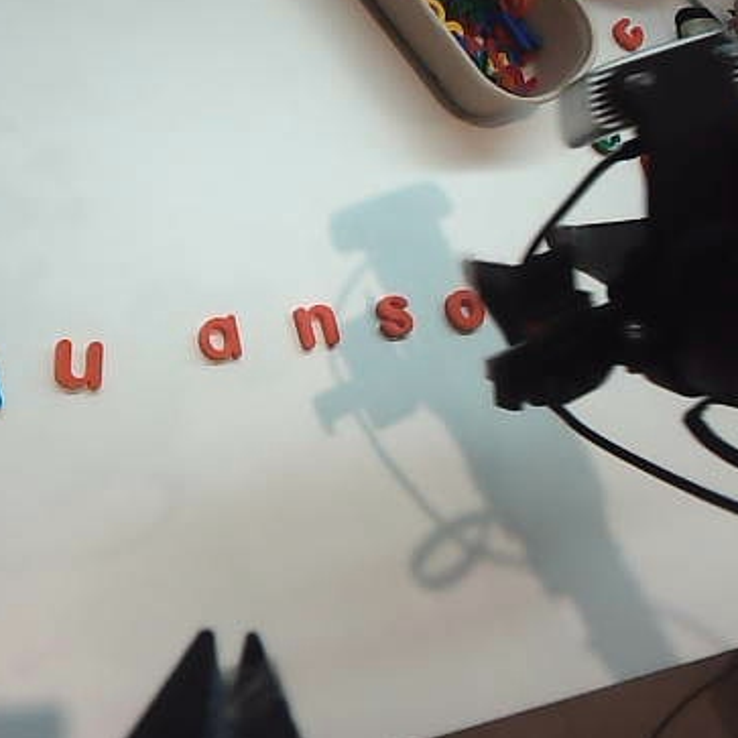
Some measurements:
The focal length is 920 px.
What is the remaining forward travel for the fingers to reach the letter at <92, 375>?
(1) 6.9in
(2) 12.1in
2
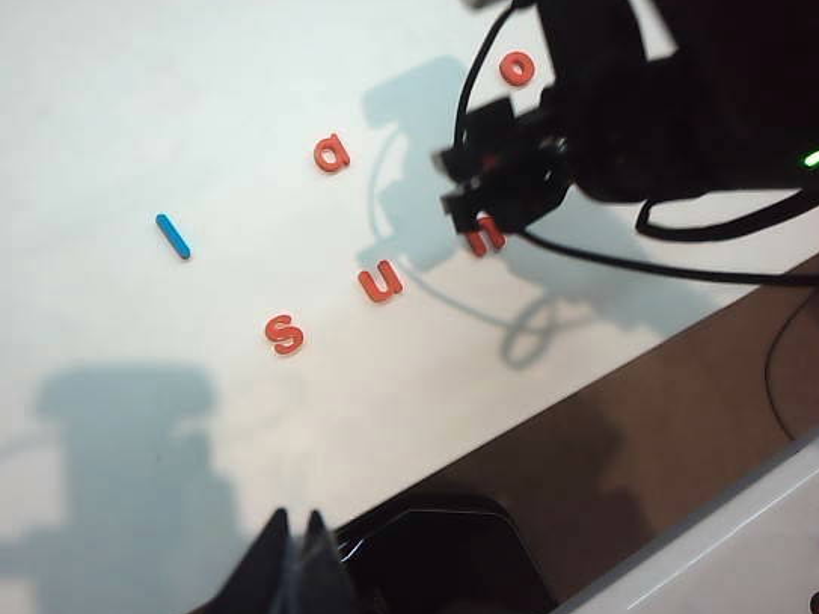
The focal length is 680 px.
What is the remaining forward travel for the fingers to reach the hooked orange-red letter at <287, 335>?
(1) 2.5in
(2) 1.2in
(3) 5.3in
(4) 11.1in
4
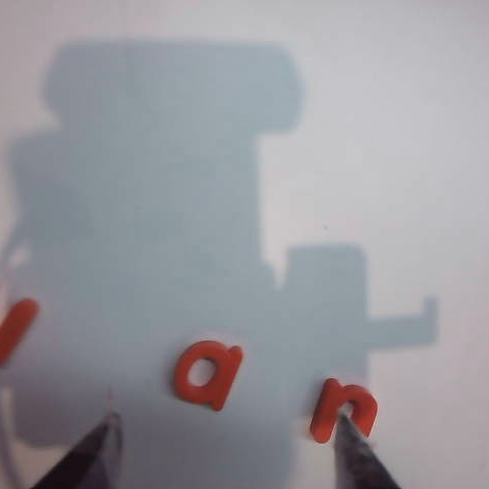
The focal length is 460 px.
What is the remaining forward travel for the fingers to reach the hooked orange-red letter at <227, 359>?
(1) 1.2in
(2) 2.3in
2
